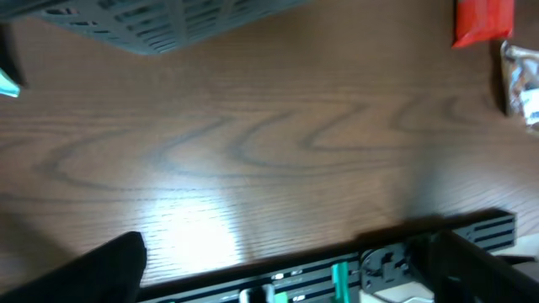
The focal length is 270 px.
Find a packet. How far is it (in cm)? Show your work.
Pixel: (485, 16)
Edges: (456, 23), (513, 23)
Size in pixels = 513 - 456 = 57 px
Physical size ≈ 8.3 cm
Depth = focal length * physical size / size in pixels = 270 * 8.3 / 57 = 39.3 cm
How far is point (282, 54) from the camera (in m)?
0.349
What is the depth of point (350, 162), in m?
0.393
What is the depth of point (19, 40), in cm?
27.9
